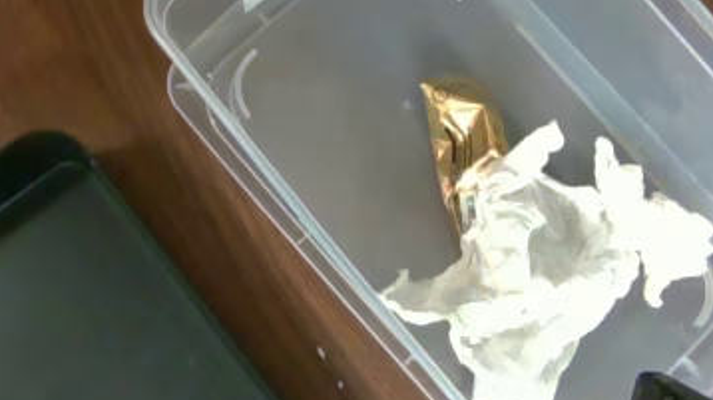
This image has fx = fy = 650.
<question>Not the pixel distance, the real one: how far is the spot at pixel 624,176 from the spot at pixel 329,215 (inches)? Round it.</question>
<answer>The actual distance between the spot at pixel 624,176 and the spot at pixel 329,215 is close to 6 in.</answer>
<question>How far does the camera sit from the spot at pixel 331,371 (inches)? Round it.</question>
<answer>The spot at pixel 331,371 has a depth from the camera of 14 in.</answer>
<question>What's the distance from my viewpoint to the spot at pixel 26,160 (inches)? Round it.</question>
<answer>Relative to the camera, the spot at pixel 26,160 sits at a depth of 12 in.</answer>
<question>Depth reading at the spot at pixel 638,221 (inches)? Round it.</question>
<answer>The distance between the lens and the spot at pixel 638,221 is 13 in.</answer>
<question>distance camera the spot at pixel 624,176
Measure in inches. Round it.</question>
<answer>The depth of the spot at pixel 624,176 is 14 in.</answer>
